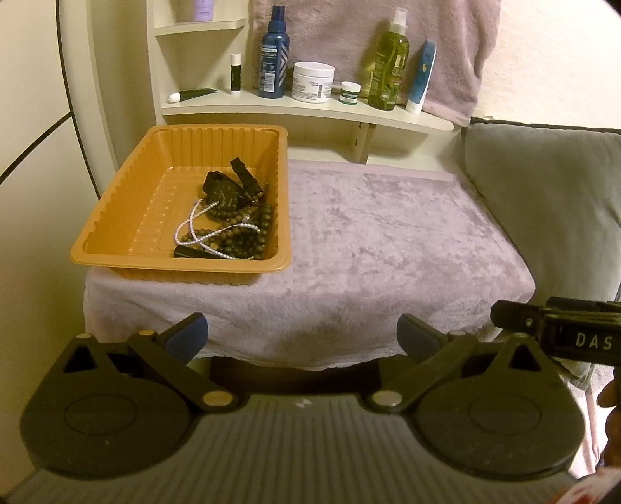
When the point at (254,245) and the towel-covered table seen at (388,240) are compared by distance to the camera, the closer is the point at (254,245).
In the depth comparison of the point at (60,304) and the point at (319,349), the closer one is the point at (319,349).
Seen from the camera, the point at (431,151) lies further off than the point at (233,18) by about 20.5 centimetres.
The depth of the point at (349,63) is 40.8 centimetres.
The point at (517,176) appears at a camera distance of 37.0 centimetres.
